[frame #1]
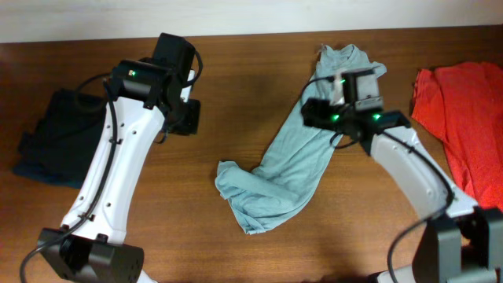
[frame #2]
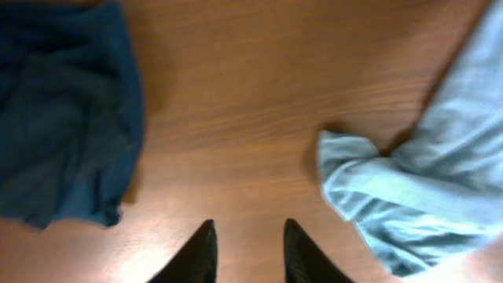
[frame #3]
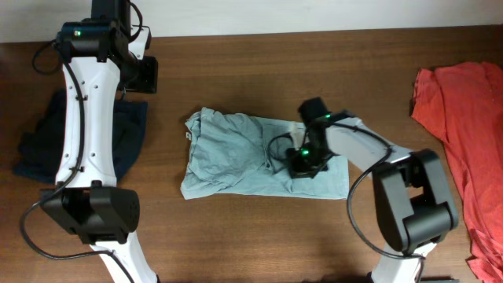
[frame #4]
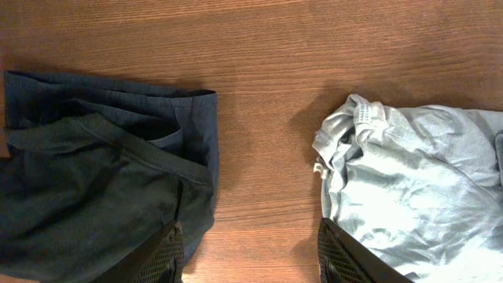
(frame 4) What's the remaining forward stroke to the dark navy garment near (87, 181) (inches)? 6.1 in
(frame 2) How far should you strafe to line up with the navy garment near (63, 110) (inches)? left: 7.5 in
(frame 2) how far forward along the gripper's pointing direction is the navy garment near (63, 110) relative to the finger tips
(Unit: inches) 6.8 in
